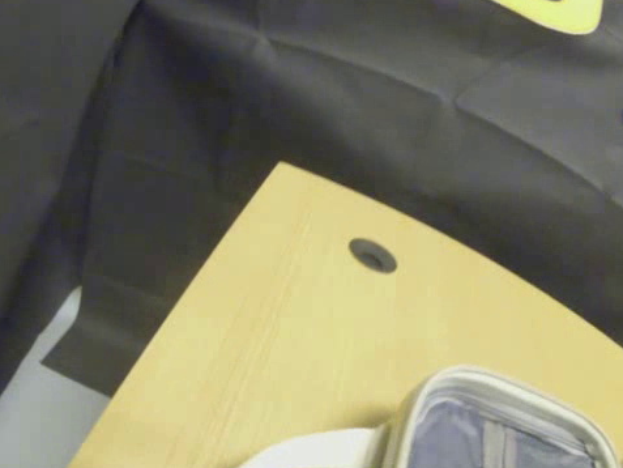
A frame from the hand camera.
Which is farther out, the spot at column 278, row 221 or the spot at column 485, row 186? The spot at column 485, row 186
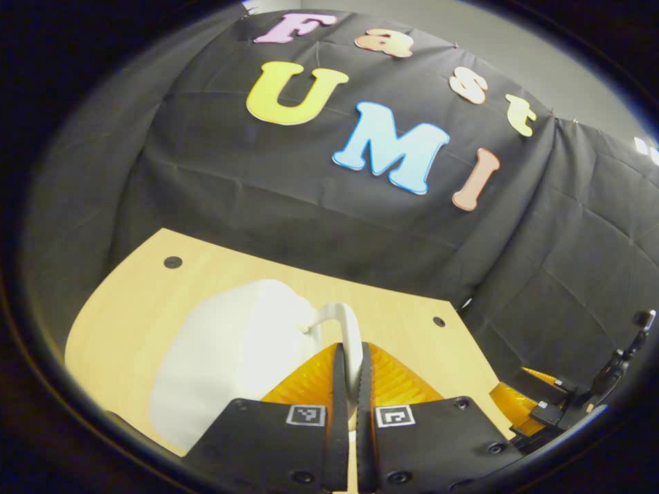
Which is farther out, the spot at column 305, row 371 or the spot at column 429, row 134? The spot at column 429, row 134
